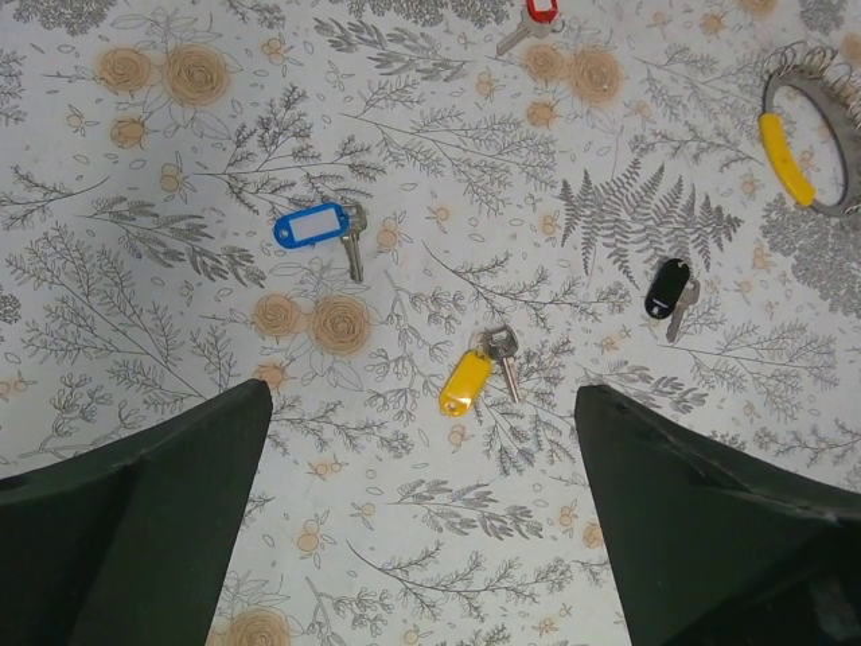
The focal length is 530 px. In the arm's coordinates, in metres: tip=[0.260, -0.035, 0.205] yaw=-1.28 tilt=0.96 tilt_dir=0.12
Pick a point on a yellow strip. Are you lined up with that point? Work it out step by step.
Yellow strip: pixel (790, 175)
Spot straight below the gripper: (354, 378)
Offset right in the picture ~ 0.345 m
Offset up in the picture ~ 0.162 m
Picture right, in the arm's axes = (cos(yaw), sin(yaw)) = (cos(-1.28), sin(-1.28)) = (0.287, -0.958)
Picture up, in the arm's axes = (-sin(yaw), cos(yaw)) = (0.958, 0.287)
Move = offset right * picture right + offset up * picture up = 0.345 * (0.287, -0.958) + 0.162 * (0.958, 0.287) = (0.254, -0.284) m
New position = tip + move = (0.260, -0.035) + (0.254, -0.284) = (0.514, -0.319) m
Length of the move = sqrt(0.254**2 + (-0.284)**2) = 0.381 m
Lined up (within 0.02 m)? 0.381 >= 0.02, so no
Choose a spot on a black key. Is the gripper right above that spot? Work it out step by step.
Black key: pixel (674, 275)
Spot straight below the gripper: (354, 378)
Offset right in the picture ~ 0.233 m
Offset up in the picture ~ 0.075 m
Picture right, in the arm's axes = (cos(yaw), sin(yaw)) = (cos(-1.28), sin(-1.28)) = (0.287, -0.958)
Picture up, in the arm's axes = (-sin(yaw), cos(yaw)) = (0.958, 0.287)
Move = offset right * picture right + offset up * picture up = 0.233 * (0.287, -0.958) + 0.075 * (0.958, 0.287) = (0.139, -0.202) m
New position = tip + move = (0.260, -0.035) + (0.139, -0.202) = (0.399, -0.237) m
Length of the move = sqrt(0.139**2 + (-0.202)**2) = 0.245 m
Lined up (within 0.02 m)? 0.245 >= 0.02, so no
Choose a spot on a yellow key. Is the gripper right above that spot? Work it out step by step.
Yellow key: pixel (471, 376)
Spot straight below the gripper: (354, 378)
Offset right in the picture ~ 0.078 m
Offset up in the picture ~ 0.002 m
Picture right, in the arm's axes = (cos(yaw), sin(yaw)) = (cos(-1.28), sin(-1.28)) = (0.287, -0.958)
Picture up, in the arm's axes = (-sin(yaw), cos(yaw)) = (0.958, 0.287)
Move = offset right * picture right + offset up * picture up = 0.078 * (0.287, -0.958) + 0.002 * (0.958, 0.287) = (0.024, -0.074) m
New position = tip + move = (0.260, -0.035) + (0.024, -0.074) = (0.284, -0.109) m
Length of the move = sqrt(0.024**2 + (-0.074)**2) = 0.078 m
Lined up (within 0.02 m)? 0.078 >= 0.02, so no
